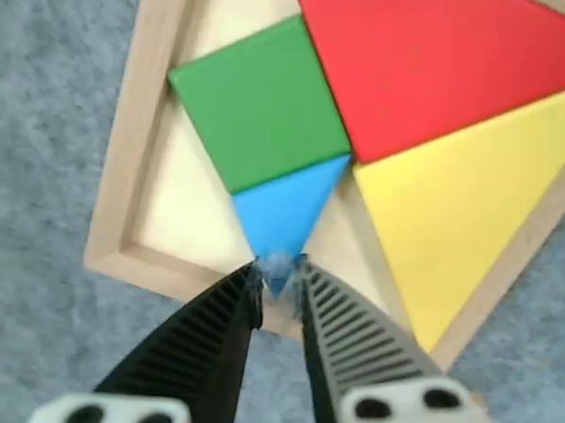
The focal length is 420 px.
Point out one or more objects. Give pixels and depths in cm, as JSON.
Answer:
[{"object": "wooden tray", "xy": [136, 126], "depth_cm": 11.3}, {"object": "red triangle", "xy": [437, 60], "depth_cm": 9.8}, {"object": "blue triangle", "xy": [287, 206], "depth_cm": 11.4}, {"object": "green square", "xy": [258, 102], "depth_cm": 10.5}]

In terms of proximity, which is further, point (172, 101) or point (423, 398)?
point (172, 101)

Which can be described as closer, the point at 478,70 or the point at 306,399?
the point at 478,70

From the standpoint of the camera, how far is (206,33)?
10.6 cm

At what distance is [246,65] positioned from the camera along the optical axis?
102 millimetres

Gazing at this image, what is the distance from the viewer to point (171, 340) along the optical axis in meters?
0.094

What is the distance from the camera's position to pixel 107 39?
0.109m

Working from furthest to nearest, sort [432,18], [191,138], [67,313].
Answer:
1. [67,313]
2. [191,138]
3. [432,18]

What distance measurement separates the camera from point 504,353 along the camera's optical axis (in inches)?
5.70

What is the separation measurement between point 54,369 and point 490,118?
17.0 centimetres

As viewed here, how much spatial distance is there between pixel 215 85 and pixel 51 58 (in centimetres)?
4.6

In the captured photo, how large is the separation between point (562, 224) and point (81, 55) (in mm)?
141

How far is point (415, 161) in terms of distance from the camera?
0.356ft

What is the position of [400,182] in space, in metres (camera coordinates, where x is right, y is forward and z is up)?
(0.031, 0.111, 0.008)

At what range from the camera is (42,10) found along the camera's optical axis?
107 millimetres

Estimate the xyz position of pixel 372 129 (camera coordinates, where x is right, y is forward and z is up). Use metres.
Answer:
(0.023, 0.106, 0.021)

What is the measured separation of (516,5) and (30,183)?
13.7cm

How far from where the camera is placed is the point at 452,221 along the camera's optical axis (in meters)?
0.116
